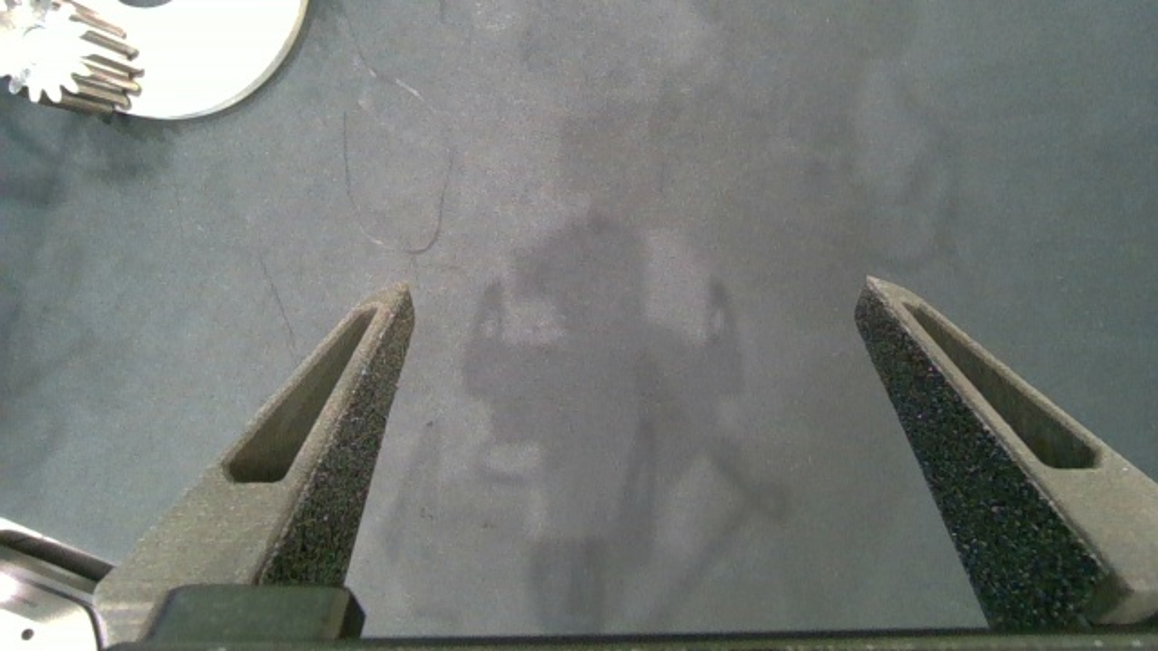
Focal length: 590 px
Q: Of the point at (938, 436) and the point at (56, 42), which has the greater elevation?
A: the point at (938, 436)
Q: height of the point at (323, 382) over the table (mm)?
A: 178 mm
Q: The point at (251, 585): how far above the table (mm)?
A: 212 mm
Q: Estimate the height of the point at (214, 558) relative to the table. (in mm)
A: 209 mm
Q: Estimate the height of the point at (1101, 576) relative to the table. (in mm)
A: 210 mm
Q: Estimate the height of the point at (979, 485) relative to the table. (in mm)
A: 190 mm
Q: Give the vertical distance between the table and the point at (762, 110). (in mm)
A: 0 mm
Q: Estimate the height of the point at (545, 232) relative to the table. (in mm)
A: 0 mm
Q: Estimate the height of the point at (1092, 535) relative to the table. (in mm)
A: 207 mm
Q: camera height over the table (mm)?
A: 272 mm
